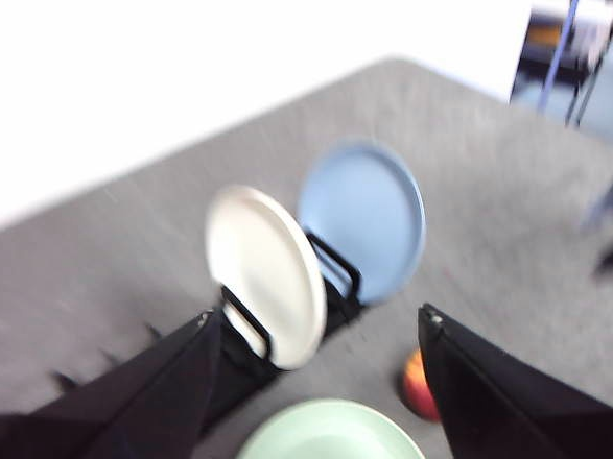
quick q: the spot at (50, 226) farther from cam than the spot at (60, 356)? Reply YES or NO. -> YES
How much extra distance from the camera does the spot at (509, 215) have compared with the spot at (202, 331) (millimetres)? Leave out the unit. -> 620
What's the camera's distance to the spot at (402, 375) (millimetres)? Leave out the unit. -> 557
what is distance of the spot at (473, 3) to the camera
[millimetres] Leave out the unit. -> 1262
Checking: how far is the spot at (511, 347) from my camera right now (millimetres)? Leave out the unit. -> 576
